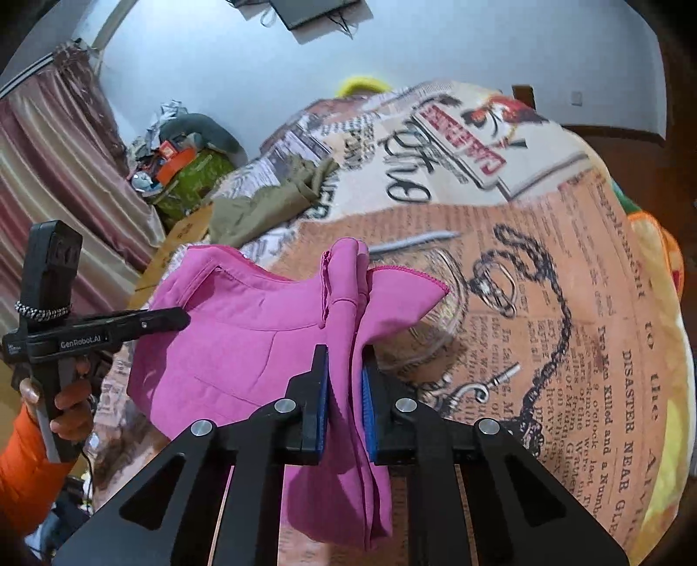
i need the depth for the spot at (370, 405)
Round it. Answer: approximately 8 centimetres
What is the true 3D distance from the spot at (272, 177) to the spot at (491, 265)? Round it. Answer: approximately 58 centimetres
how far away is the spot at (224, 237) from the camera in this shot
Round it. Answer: approximately 49 centimetres
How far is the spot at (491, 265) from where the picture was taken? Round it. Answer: approximately 21 centimetres
